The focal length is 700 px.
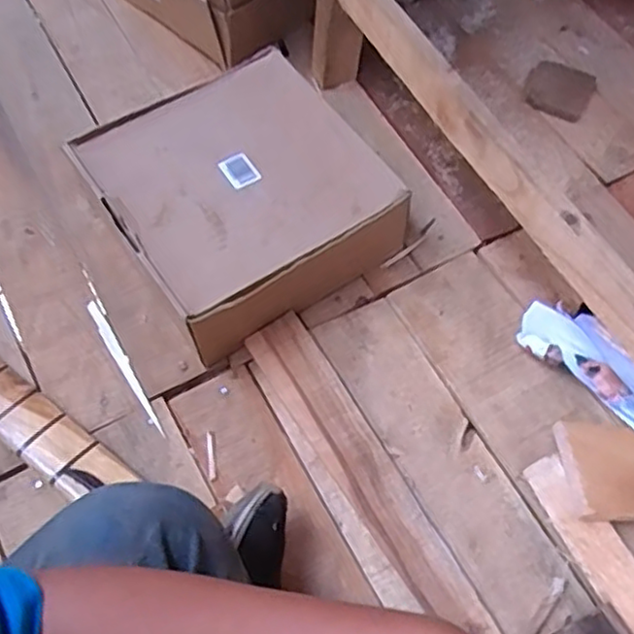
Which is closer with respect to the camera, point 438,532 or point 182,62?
point 438,532

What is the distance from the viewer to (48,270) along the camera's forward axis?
0.775 m

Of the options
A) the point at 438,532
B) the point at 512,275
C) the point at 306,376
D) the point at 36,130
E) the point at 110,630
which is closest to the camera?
the point at 110,630

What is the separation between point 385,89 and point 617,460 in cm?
52.4

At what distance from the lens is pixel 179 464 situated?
2.185 ft

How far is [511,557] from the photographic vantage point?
61.4 centimetres

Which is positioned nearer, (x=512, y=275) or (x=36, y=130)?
(x=512, y=275)

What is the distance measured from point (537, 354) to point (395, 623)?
40.7 centimetres

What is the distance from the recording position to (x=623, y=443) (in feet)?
2.120

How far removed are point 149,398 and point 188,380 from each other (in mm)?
43

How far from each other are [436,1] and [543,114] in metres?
0.226

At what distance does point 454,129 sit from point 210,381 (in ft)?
1.113

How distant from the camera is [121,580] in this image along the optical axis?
1.163 ft

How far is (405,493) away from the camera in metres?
0.635

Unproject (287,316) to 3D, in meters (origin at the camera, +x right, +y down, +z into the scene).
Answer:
(-0.030, -0.001, 0.723)

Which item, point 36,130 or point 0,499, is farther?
point 36,130

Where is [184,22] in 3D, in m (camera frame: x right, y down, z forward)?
(-0.162, -0.362, 0.889)

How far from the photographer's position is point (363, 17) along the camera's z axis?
2.294 ft

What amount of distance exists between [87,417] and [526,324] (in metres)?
0.450

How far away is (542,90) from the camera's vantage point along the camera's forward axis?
86.9 centimetres

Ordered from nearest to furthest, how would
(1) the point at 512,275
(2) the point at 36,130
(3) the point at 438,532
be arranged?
(3) the point at 438,532, (1) the point at 512,275, (2) the point at 36,130

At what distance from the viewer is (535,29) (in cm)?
92.6

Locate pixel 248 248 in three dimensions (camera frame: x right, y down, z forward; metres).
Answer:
(-0.065, -0.065, 0.672)
